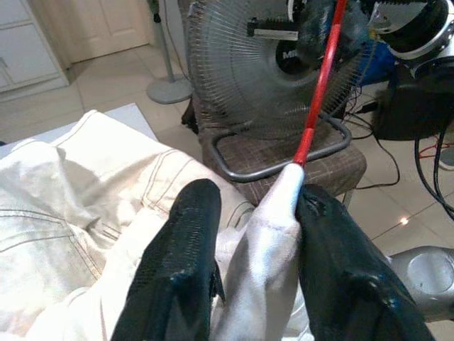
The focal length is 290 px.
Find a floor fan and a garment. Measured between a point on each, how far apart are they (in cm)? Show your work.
Floor fan: at (269, 64), depth: about 62.8 cm
Garment: at (262, 285), depth: about 7.9 cm
Offset in the image plane: about 27.9 cm
Depth offset = 62.8 - 7.9 = 54.9 cm
Distance = sqrt(offset in the image plane^2 + depth offset^2) = sqrt(27.9^2 + 54.9^2) = 61.6 cm
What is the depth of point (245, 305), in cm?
7.8
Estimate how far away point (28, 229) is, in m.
0.28
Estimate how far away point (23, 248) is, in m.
0.27
